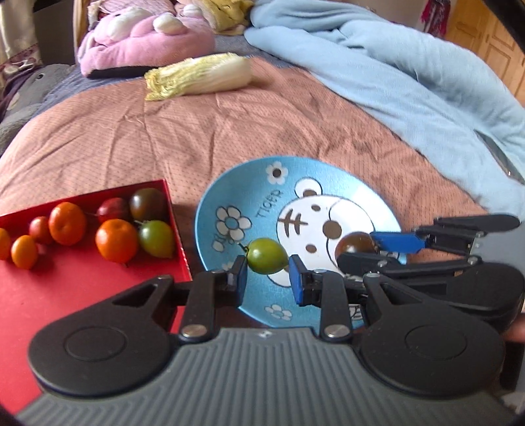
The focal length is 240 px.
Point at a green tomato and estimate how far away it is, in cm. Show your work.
Pixel: (266, 256)
Edges: (263, 237), (271, 274)
Size in the image = sqrt((271 - 263)**2 + (274 - 237)**2) = 38 px
Actual size ~ 2.4 cm
Distance from the camera = focal length * actual size / size in the image = 240 * 2.4 / 38 = 15.2 cm
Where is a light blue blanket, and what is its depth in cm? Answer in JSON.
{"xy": [394, 72], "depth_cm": 41.4}
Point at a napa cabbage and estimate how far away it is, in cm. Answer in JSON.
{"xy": [200, 77], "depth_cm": 39.8}
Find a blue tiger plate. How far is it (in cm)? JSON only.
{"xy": [236, 197], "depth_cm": 25.4}
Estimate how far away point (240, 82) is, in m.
0.434
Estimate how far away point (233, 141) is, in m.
0.329
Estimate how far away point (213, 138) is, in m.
0.333
